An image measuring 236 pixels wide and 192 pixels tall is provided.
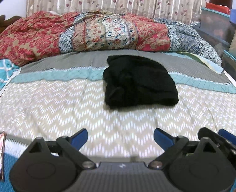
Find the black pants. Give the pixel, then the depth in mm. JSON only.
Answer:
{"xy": [139, 82], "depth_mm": 291}

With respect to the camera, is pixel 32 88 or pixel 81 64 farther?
pixel 81 64

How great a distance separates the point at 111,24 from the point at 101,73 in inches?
13.97

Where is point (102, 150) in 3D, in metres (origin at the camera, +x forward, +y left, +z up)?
(0.221, 0.033, -0.113)

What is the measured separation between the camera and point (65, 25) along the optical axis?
2.186ft

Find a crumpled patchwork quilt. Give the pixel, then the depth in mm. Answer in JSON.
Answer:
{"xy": [94, 35], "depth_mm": 536}

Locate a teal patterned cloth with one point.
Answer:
[3, 72]

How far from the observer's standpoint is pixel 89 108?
0.995ft

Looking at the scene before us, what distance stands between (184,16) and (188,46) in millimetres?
775

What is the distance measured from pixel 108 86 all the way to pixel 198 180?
0.884ft

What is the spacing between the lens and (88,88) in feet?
1.21

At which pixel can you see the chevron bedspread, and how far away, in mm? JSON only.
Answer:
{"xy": [57, 108], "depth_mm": 288}

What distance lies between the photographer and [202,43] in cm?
61.4

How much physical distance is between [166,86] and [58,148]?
303mm

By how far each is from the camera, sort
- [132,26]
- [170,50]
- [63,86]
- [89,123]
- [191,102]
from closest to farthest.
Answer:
[89,123], [191,102], [63,86], [132,26], [170,50]

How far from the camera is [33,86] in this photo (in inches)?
14.53

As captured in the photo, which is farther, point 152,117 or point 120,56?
point 120,56

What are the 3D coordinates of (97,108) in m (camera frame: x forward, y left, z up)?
(0.307, 0.056, -0.032)

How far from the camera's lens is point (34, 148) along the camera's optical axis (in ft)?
0.23

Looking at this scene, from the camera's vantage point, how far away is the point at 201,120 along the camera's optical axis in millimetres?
267

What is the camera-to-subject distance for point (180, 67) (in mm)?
508
